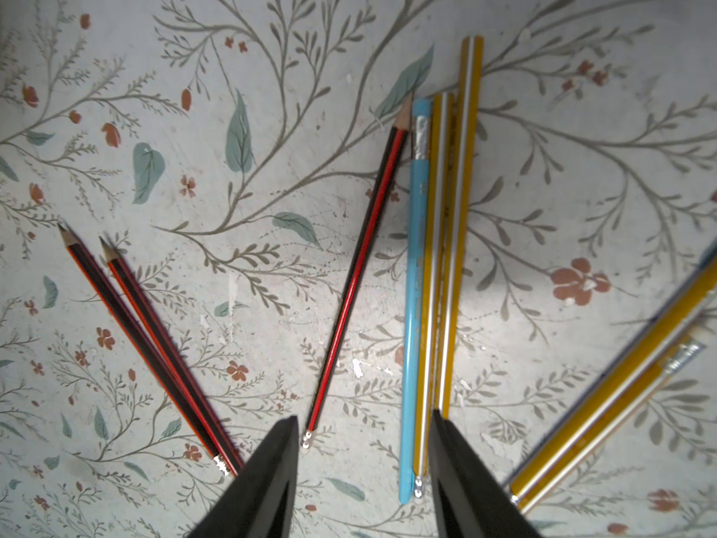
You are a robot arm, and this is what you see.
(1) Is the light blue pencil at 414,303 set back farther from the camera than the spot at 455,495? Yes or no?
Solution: Yes.
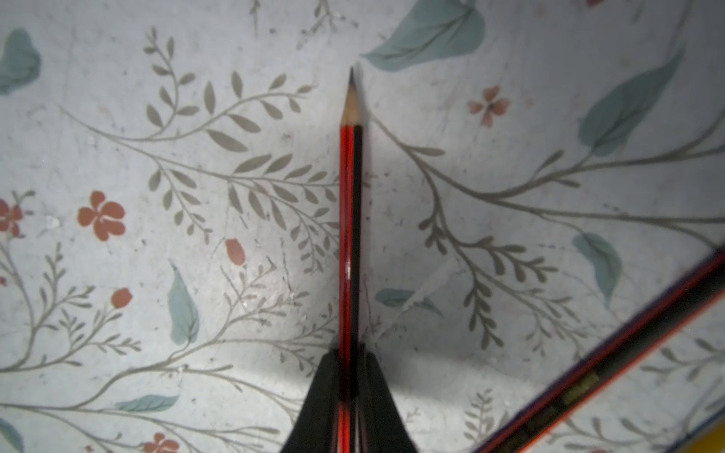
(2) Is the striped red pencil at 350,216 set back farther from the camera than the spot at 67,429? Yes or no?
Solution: No.
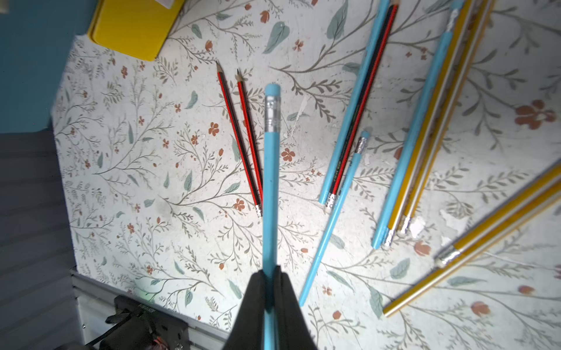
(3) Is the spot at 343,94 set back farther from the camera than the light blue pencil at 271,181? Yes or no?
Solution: Yes.
